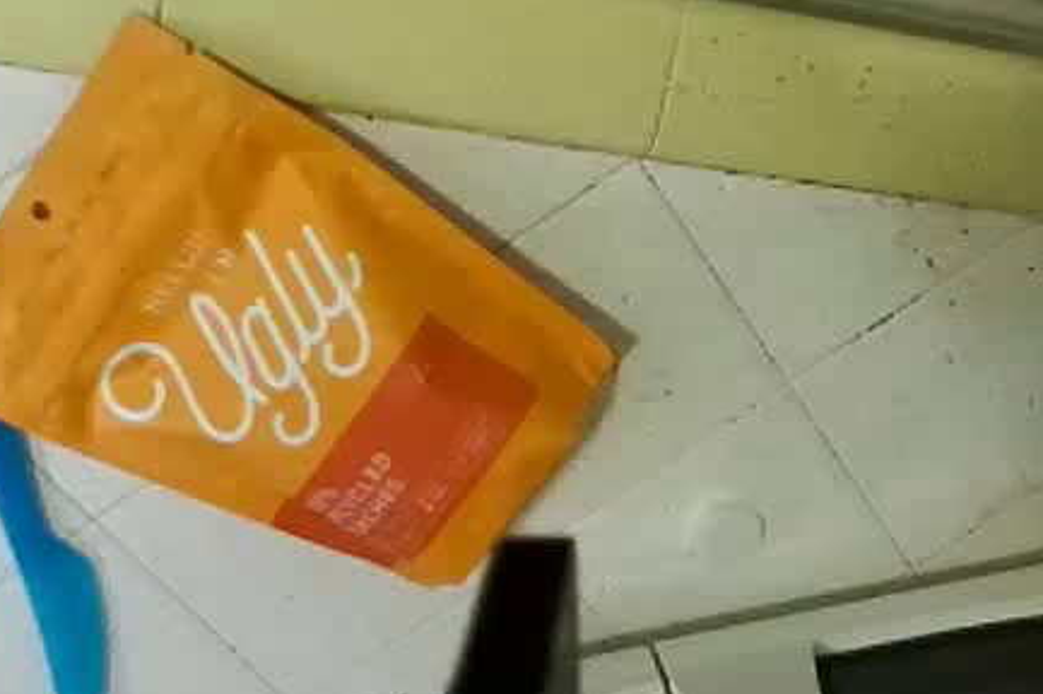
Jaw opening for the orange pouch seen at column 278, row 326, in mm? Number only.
119
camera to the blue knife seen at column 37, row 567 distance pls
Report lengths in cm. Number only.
59.3
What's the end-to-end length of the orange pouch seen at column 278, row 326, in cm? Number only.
19.1
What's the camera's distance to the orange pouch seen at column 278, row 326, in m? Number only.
0.520
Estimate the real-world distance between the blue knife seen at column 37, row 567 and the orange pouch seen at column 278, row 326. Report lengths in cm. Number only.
14.5
